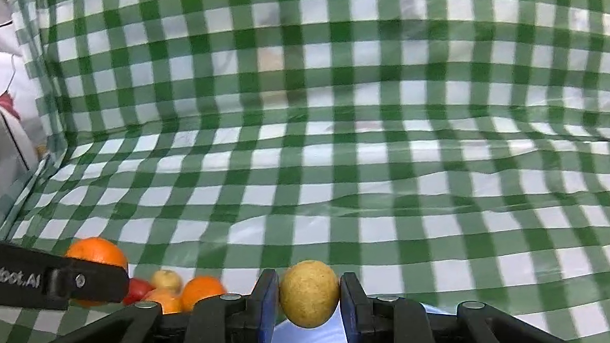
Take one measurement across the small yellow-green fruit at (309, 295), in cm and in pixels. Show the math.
Actual size ≈ 2.4 cm
Edge pixels: (309, 260), (309, 328)
Size in pixels = 328 − 260 = 68 px
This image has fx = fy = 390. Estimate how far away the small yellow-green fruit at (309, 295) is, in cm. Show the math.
Distance from the camera = focal length × actual size ÷ size in pixels = 390 × 2.4 ÷ 68 = 13.8 cm
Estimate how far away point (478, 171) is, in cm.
39.2
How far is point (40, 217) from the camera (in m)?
0.390
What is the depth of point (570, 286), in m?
0.275
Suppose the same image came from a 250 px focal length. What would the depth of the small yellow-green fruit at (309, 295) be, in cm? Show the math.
Distance from the camera = focal length × actual size ÷ size in pixels = 250 × 2.4 ÷ 68 = 8.8 cm
